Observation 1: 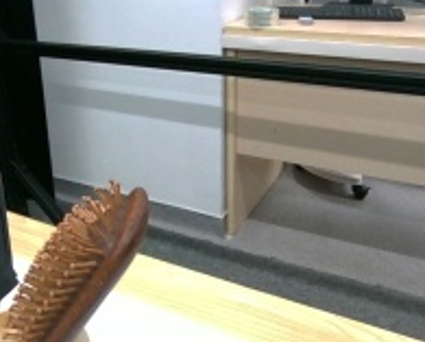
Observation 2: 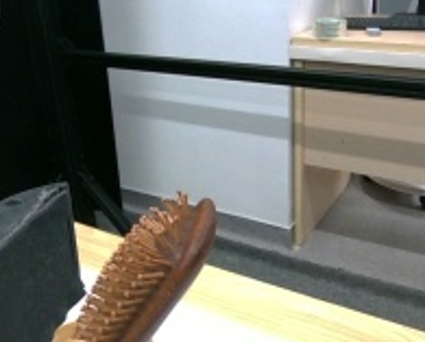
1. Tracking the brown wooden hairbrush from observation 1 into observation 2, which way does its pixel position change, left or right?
Right
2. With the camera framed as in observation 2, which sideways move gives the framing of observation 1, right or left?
Right
